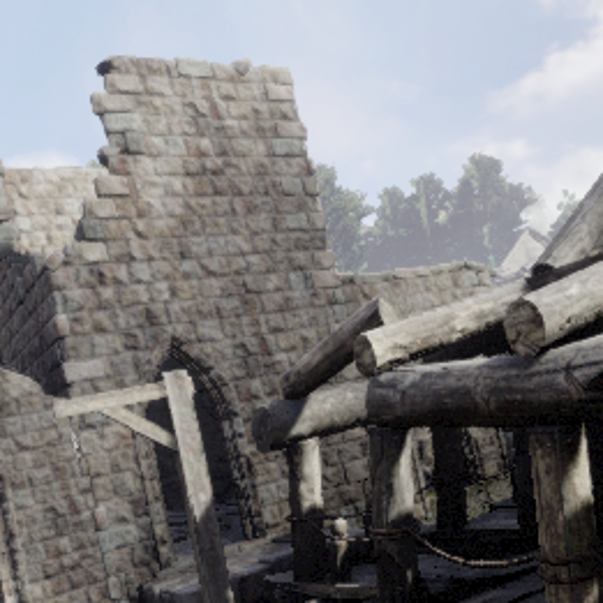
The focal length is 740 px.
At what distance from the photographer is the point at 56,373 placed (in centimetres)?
1348

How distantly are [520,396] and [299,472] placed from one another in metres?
4.46

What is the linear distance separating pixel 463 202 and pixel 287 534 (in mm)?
61642

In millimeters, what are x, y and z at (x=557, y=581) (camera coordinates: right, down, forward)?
(1830, 2001, 5052)

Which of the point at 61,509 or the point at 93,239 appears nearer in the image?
the point at 61,509

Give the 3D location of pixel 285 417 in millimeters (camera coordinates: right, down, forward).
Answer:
(-188, 1447, 8991)

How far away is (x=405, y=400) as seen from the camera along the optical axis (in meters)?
6.62

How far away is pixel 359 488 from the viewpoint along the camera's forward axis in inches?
594

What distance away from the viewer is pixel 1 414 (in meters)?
12.2

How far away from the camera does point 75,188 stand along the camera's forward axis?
19.7 metres

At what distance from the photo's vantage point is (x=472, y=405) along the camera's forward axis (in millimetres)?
5792

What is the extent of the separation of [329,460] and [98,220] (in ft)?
21.2

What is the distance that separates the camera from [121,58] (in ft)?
49.0

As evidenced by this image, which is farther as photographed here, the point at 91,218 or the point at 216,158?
the point at 216,158

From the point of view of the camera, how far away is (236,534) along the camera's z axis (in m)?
14.8

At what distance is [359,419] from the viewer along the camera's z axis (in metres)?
9.59

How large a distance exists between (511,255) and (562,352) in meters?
53.5

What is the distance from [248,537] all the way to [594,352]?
10.4 meters

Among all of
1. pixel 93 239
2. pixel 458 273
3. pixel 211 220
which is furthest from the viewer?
pixel 458 273

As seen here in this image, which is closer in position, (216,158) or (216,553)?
(216,553)

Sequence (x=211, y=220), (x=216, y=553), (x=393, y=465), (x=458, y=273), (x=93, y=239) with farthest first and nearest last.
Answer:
(x=458, y=273) > (x=211, y=220) > (x=93, y=239) > (x=216, y=553) > (x=393, y=465)

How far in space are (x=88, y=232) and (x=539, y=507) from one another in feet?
34.0

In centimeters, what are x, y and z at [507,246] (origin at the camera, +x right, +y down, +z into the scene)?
(2002, -510, 7169)
